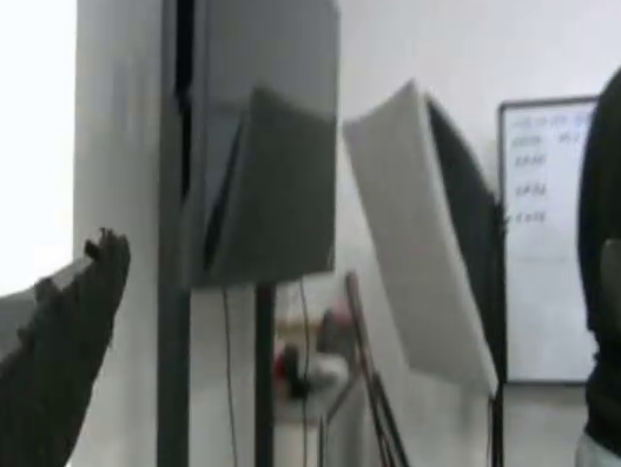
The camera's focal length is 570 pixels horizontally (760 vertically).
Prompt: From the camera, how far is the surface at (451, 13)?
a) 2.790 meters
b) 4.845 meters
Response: a

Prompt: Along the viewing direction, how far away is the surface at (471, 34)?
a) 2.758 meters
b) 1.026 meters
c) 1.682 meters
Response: a

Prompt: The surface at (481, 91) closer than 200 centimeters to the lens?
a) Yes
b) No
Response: b

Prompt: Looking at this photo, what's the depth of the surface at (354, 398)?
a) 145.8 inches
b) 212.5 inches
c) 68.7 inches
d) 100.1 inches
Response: d

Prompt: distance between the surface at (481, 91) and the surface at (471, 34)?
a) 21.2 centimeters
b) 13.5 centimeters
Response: a

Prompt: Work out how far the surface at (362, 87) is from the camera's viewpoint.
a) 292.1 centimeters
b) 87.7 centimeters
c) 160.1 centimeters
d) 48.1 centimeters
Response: a

